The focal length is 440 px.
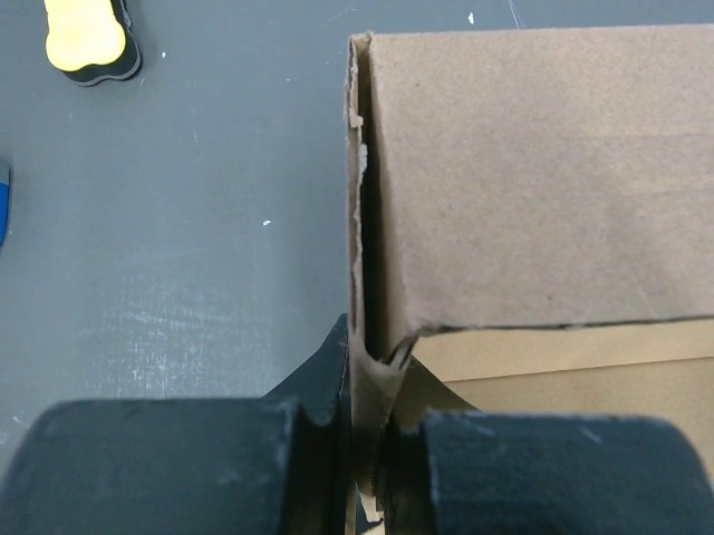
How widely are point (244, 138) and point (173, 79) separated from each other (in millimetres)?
50

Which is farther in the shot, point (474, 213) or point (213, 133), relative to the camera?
point (213, 133)

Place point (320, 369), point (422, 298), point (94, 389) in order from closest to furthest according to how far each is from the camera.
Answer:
1. point (422, 298)
2. point (320, 369)
3. point (94, 389)

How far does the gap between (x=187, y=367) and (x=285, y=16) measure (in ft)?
0.634

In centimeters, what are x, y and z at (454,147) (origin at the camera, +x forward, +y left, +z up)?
(6.2, -1.3, 1.7)

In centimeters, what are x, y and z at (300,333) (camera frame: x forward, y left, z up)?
(22.3, 3.2, -3.3)

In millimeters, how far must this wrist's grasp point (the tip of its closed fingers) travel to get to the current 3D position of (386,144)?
94

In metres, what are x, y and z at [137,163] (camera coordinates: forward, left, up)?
(0.225, 0.117, 0.055)

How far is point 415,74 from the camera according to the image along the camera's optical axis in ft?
0.228

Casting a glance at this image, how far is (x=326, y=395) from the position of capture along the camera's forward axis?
8.1cm

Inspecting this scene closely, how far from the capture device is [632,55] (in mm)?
71

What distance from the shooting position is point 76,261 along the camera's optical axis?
221 mm

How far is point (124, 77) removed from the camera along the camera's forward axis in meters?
0.225

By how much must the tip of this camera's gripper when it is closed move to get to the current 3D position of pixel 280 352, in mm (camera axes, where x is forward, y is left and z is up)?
(73, 43, -24)

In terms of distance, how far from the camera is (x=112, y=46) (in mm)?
211

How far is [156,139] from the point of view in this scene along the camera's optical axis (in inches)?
8.93

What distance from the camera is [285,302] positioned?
0.224 meters

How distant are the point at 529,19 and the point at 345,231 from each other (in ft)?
0.517

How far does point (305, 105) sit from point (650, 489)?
0.232 metres

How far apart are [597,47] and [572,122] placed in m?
0.018

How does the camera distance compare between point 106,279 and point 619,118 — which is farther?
point 106,279

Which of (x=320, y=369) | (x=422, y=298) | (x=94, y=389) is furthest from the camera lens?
(x=94, y=389)

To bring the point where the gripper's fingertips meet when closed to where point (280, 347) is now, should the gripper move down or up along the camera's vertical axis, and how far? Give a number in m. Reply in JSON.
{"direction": "down", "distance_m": 0.021}

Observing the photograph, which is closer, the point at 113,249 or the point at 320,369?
the point at 320,369

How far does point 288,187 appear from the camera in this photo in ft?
0.748

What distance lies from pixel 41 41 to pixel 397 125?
0.258 meters

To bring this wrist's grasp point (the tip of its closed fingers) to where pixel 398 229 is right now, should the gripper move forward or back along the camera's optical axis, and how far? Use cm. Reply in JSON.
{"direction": "back", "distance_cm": 9.3}
